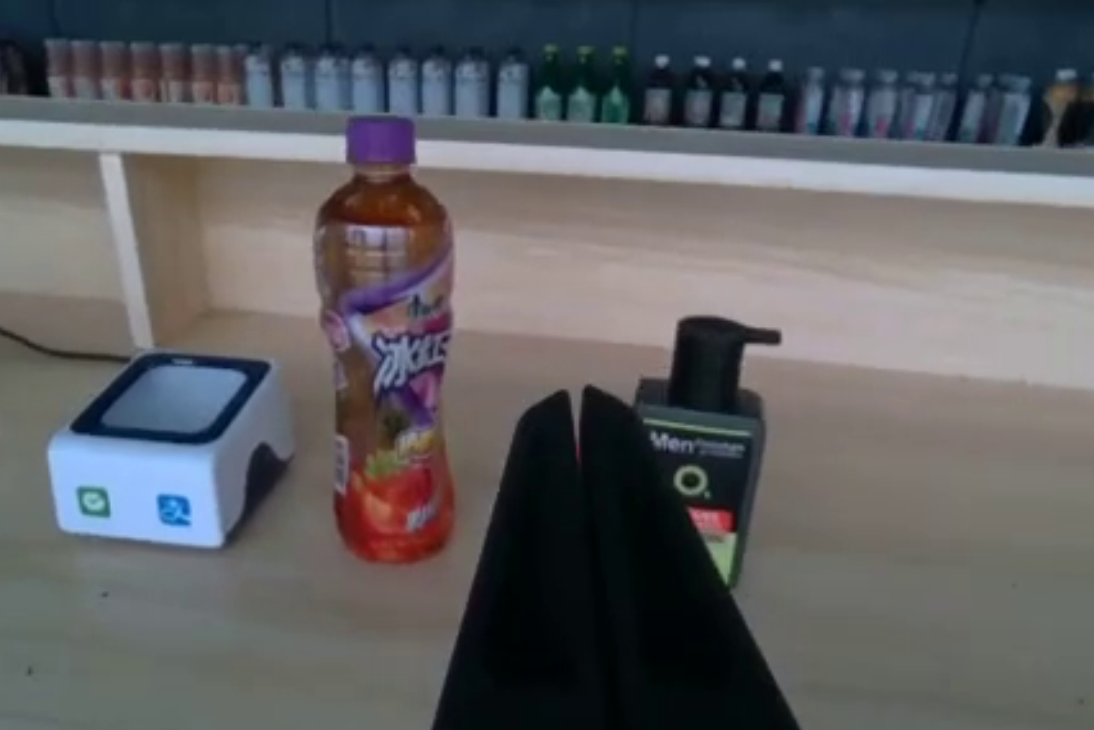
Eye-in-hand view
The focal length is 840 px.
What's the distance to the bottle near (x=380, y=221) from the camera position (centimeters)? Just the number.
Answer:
35
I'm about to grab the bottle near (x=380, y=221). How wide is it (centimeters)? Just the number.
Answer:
5
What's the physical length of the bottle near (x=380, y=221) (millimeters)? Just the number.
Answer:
202
